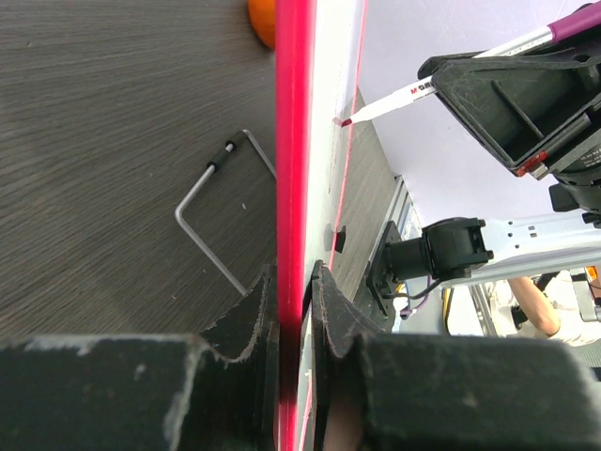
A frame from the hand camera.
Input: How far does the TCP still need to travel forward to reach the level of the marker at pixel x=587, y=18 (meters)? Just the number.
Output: 0.147
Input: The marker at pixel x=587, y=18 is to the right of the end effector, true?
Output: yes
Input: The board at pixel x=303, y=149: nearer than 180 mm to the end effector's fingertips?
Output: yes
